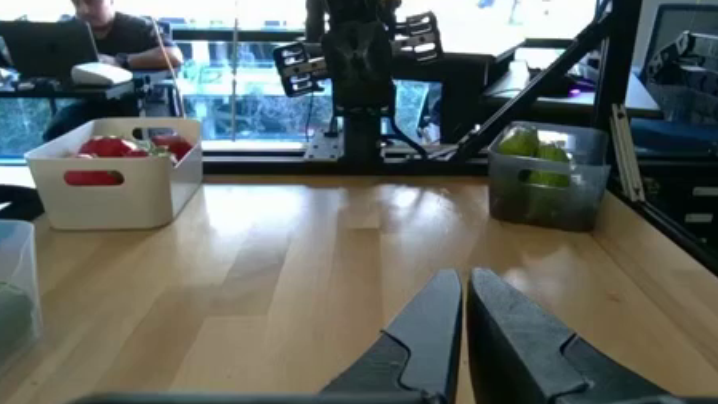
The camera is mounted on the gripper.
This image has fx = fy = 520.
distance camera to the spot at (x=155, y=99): 2.731 m
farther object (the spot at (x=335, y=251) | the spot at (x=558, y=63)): the spot at (x=558, y=63)
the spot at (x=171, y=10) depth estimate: 3.436 m
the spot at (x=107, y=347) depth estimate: 0.399 m
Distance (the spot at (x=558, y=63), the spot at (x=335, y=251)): 0.441 m
